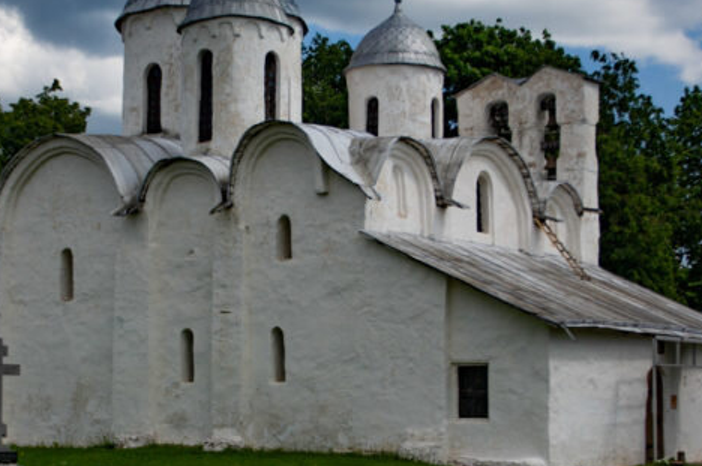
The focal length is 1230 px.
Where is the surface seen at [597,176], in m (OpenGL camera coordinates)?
(6.31, 1.44, -32.12)

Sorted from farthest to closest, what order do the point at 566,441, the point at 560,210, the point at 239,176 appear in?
the point at 560,210 → the point at 239,176 → the point at 566,441

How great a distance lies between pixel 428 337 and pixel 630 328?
138 inches

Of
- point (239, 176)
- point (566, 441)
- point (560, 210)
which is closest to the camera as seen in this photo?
point (566, 441)

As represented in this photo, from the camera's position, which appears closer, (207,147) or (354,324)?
(354,324)

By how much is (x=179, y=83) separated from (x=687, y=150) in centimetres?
1845

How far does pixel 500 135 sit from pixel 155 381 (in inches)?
432

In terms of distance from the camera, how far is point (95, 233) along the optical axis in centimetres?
2664

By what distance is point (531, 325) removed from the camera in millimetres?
20608

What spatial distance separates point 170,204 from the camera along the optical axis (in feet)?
84.4

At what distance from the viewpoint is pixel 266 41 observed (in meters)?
27.2

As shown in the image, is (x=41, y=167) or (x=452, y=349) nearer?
(x=452, y=349)

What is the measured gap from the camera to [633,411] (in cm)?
2259

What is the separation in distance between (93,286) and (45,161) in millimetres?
3274

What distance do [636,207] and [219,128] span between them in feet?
42.4

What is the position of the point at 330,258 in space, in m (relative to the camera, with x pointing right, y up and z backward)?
(-0.38, -0.48, -23.07)

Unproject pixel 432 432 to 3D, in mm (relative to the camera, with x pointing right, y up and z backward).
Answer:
(1420, -3469, -21332)

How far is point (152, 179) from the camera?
25.5m

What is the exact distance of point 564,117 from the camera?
30203mm

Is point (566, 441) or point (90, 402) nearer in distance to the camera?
point (566, 441)

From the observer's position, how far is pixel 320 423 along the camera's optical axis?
22753 millimetres

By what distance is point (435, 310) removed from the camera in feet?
70.7

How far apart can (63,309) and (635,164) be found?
54.2 ft
